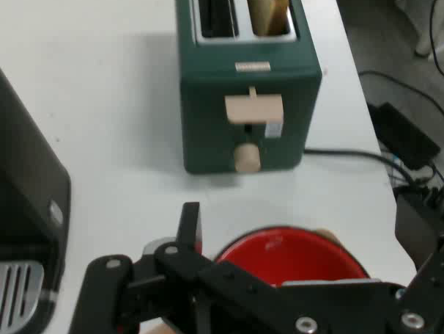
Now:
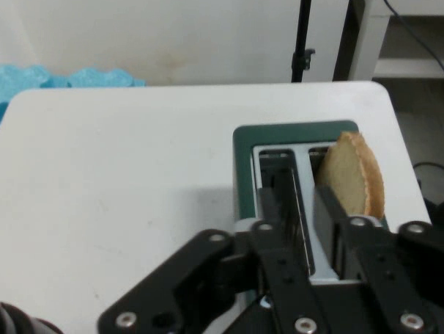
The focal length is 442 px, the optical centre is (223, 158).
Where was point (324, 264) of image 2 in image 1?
[248, 30]
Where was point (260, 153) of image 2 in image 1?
out of view
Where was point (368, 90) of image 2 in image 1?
out of view
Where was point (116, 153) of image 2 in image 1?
[66, 5]
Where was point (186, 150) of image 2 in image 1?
[134, 3]
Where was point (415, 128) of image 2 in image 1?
[361, 41]
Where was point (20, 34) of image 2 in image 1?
out of view
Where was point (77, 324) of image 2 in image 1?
hidden
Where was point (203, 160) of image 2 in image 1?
[150, 11]
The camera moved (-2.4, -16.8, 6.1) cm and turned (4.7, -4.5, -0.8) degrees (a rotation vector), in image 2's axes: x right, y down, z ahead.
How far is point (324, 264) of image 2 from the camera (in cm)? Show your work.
In image 1: (248, 30)
Lens distortion: small
Without the rotation = (248, 30) rotated by (-4.7, 4.5, 0.8) degrees = (284, 68)
Parallax in y = 68 - 264 = -196 px
Pixels from centre = 68 - 158 = -90 px
Depth = (focal length * move down - pixels from centre * move ahead) / parallax = (442 * (-16.8) - (-90) * 6.1) / (-196) = (-7425.6 - (-549)) / (-196) = -6876.6 / (-196) = 35.1 cm
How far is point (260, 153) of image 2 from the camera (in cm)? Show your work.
In image 1: out of view, so can't triangulate
Depth by eye ≈ 43.1 cm
